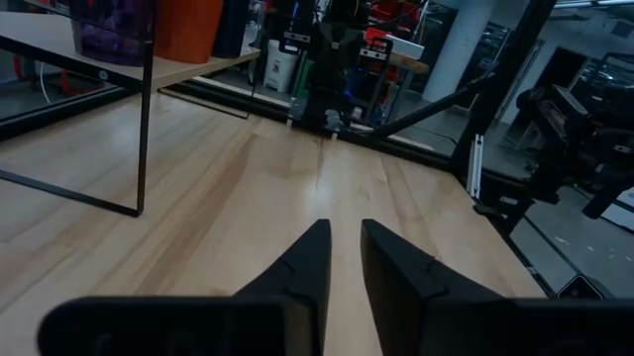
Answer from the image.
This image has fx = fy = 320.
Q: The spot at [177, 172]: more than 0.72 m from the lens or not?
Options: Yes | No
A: No
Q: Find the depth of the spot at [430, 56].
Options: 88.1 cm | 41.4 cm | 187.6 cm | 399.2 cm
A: 399.2 cm
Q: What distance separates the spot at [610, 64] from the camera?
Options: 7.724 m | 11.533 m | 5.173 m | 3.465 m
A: 3.465 m
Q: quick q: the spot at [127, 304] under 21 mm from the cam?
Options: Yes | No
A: No
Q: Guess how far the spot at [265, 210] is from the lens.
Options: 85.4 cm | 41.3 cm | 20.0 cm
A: 41.3 cm
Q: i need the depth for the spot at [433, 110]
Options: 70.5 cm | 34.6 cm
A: 70.5 cm
